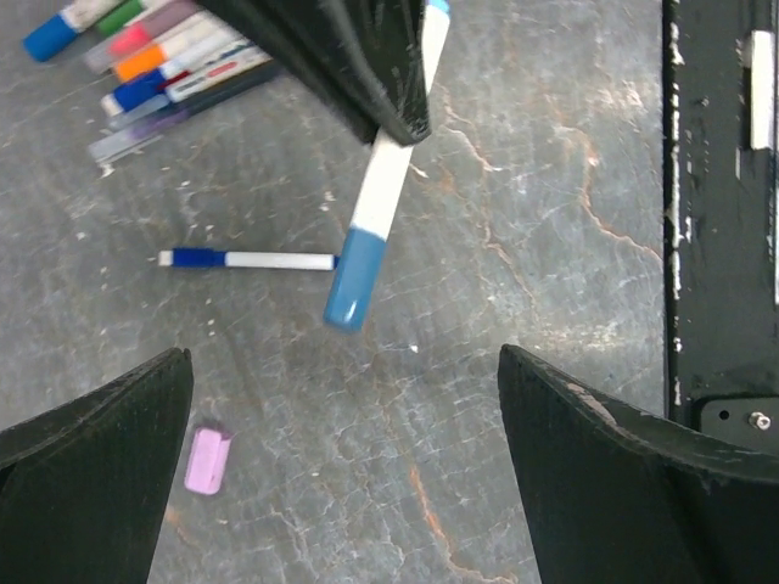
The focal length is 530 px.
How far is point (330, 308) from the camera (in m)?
0.153
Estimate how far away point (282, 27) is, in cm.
12.6
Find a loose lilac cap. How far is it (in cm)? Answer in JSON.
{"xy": [207, 460], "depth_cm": 33.2}
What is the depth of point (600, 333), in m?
0.336
